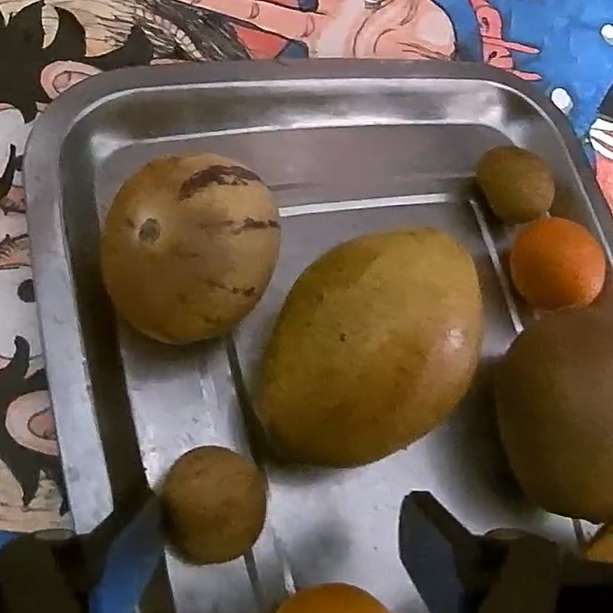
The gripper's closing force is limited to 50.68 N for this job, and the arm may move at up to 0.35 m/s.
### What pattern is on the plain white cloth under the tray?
The cloth isn't plain white; it is printed with colourful cartoon-like drawings.

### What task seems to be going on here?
Picking up or sorting fruit

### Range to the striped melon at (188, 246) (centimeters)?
~15.7 cm

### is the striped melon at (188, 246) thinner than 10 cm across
yes

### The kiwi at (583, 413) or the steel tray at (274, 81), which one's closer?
the kiwi

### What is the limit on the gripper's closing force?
The gripper's closing force is limited to 50.68 N.

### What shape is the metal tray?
The tray is rectangular with rounded corners.

